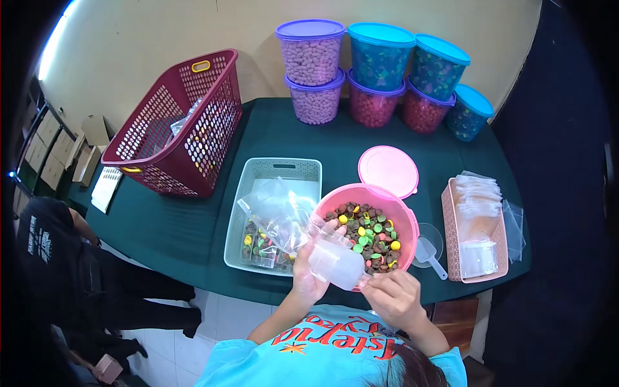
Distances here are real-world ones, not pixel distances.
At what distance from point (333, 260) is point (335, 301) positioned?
245 mm

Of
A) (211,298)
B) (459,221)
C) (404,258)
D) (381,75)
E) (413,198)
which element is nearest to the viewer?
(404,258)

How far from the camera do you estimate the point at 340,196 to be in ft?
1.544

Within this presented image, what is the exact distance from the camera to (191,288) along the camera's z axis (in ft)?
3.261

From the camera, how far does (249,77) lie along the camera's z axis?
29.30 inches

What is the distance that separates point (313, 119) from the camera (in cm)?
69.7

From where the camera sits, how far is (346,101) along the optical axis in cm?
72.5

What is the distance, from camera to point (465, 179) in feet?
1.503

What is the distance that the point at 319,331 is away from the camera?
0.755 ft

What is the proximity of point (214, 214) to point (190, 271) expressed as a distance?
20.5 cm

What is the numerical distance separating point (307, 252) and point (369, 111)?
0.558 meters

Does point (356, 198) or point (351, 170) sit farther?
point (351, 170)

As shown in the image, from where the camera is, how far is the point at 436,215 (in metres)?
0.523

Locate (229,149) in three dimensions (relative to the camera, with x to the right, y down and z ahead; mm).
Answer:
(-328, -148, 708)

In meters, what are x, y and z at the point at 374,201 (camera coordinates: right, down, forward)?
(0.144, 0.033, 0.463)

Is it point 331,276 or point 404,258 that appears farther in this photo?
point 404,258

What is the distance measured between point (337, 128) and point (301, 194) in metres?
0.293

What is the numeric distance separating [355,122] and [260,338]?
28.60 inches

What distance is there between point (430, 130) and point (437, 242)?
44.2cm

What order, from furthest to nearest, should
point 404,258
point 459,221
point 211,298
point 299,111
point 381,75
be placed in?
point 211,298 → point 299,111 → point 381,75 → point 459,221 → point 404,258

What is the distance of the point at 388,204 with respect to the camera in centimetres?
45.3

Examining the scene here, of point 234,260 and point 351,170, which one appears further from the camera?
point 351,170

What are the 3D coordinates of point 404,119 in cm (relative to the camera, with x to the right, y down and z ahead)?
(35.5, -26.7, 68.9)
